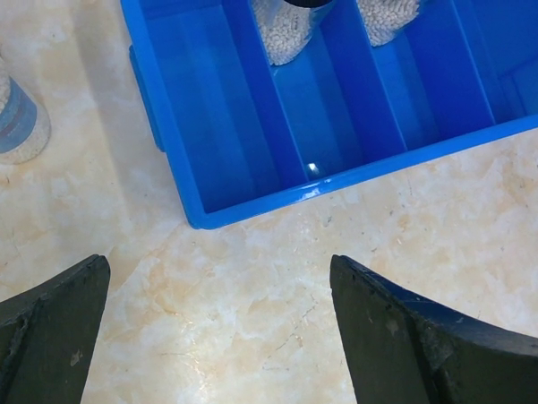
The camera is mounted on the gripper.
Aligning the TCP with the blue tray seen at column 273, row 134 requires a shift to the right.
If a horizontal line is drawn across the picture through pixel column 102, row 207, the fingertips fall below it.
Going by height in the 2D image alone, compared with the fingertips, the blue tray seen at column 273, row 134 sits higher.
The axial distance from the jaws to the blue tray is 0.17 m.
